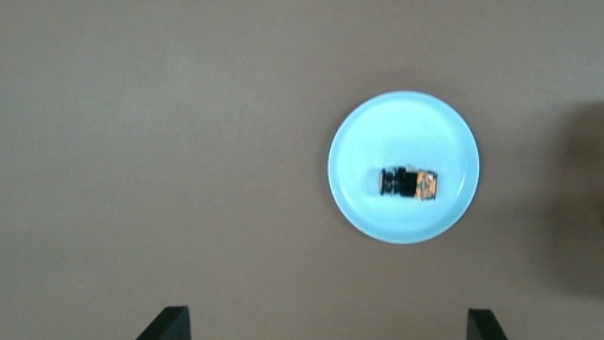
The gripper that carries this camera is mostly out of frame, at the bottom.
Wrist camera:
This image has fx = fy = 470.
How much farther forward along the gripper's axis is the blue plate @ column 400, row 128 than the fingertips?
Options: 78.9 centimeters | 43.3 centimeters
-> 43.3 centimeters
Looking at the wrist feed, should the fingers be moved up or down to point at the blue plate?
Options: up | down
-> up
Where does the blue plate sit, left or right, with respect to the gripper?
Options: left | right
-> right
